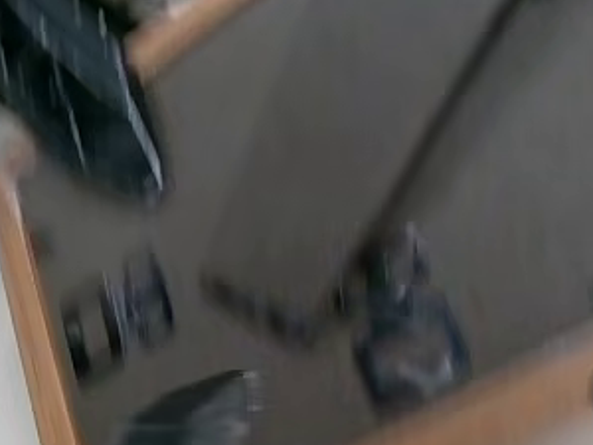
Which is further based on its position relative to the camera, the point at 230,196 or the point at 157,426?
the point at 230,196

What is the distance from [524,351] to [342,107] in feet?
0.18

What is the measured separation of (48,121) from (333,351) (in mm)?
90

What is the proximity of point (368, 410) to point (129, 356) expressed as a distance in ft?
0.19

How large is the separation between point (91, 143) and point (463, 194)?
8.7cm

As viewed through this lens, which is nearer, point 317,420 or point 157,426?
point 157,426

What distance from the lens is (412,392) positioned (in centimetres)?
11.8

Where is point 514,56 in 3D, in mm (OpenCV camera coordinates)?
(36, -27, 128)

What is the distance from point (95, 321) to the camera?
16.5cm

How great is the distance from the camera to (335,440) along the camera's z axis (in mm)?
121

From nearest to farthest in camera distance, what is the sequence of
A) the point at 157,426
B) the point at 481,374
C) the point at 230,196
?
1. the point at 157,426
2. the point at 481,374
3. the point at 230,196

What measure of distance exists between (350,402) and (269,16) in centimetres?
8.2

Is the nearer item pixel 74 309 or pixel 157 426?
pixel 157 426

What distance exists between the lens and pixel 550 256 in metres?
0.11

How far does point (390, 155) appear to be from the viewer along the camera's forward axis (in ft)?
0.43

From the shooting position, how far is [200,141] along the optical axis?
164mm

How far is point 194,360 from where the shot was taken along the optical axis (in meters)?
0.15

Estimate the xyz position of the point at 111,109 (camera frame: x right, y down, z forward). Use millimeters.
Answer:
(-39, -23, 174)

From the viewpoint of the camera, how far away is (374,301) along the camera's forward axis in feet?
0.42

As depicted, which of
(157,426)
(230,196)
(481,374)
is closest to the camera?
(157,426)

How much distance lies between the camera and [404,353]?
0.12 meters

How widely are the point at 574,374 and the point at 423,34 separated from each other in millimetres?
63

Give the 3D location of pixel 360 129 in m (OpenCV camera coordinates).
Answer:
(0.011, -0.016, 0.138)
